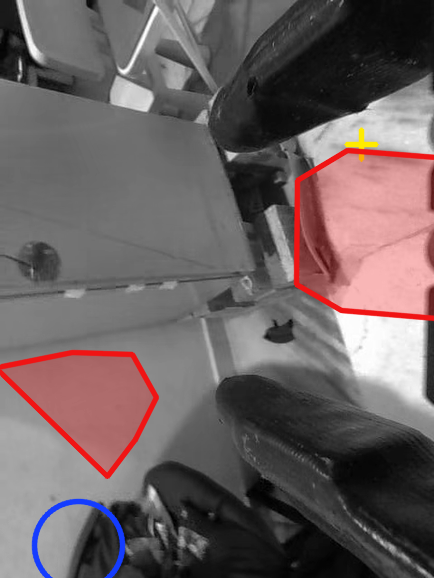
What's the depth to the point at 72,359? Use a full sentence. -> The camera sees the point at 72,359 at a depth of 103.2cm.
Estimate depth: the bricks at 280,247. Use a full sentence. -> The picture puts the bricks at 280,247 at a depth of 93.8cm.
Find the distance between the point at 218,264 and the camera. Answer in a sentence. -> The distance from the camera to the point at 218,264 comes out to 83.0cm.
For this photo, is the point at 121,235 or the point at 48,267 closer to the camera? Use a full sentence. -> In this photo, of the point at 121,235 and the point at 48,267, the one closer to the camera is the point at 48,267.
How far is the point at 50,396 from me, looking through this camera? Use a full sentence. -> Along the camera's viewing axis, the point at 50,396 is 97.2cm out.
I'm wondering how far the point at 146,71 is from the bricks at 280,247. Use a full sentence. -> The estimated distance from the point at 146,71 to the bricks at 280,247 is 65.7cm.
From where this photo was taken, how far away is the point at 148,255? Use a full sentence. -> The distance between the lens and the point at 148,255 is 73.3cm.
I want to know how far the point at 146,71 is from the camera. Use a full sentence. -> The range from the camera to the point at 146,71 is 106.7cm.
